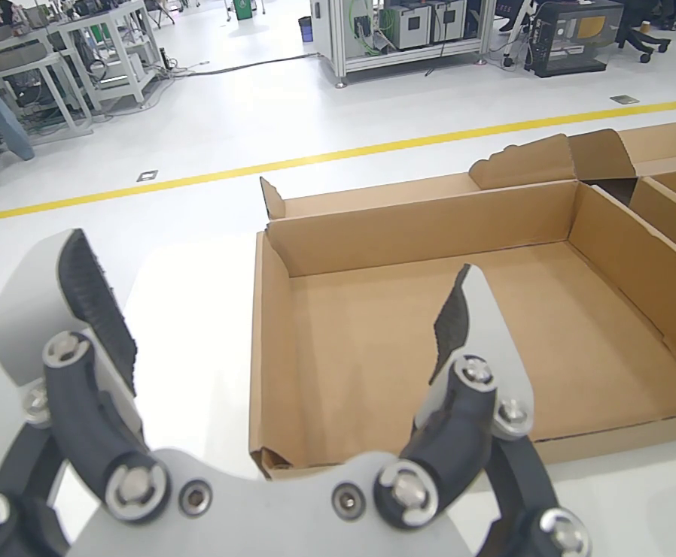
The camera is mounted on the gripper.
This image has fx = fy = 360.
[INFO] far object the point at (188, 92) vs the point at (470, 217): The point at (188, 92).
[INFO] the point at (151, 396) depth from viewpoint: 30.6 centimetres.
[INFO] farther from camera (the point at (310, 58) vs the point at (323, 352)): The point at (310, 58).
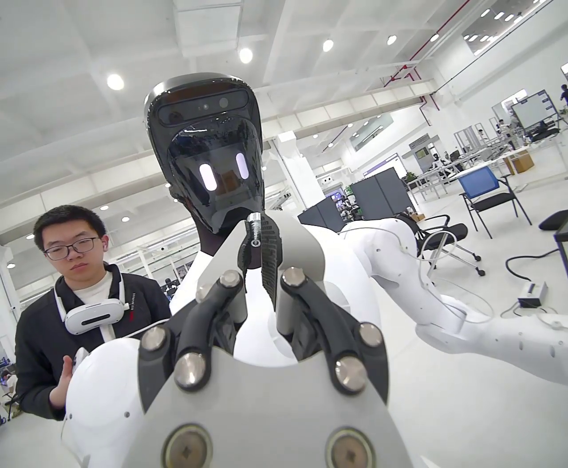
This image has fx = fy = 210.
[INFO] far object the point at (482, 242) vs the point at (424, 54): The point at (424, 54).
[INFO] the point at (423, 29) depth from viewpoint: 478.6 centimetres.
[INFO] farther from camera (the point at (419, 53) vs the point at (141, 25)): The point at (419, 53).
